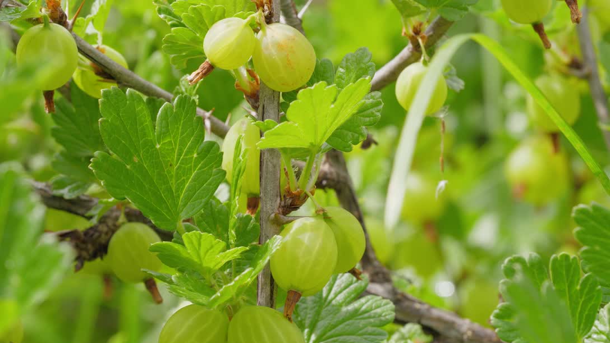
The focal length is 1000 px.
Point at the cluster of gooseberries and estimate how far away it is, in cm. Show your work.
Position in the image: (264, 50)
Endpoints: (206, 35), (314, 68)
Apparent size = √((314 − 206)² + (68 − 35)²) = 113 px
Real size ≈ 2.4 cm
Distance = focal length × real size / apparent size = 1000 × 2.4 / 113 = 21.2 cm
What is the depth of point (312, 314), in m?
0.24
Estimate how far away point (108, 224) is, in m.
0.28
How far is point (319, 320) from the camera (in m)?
0.24
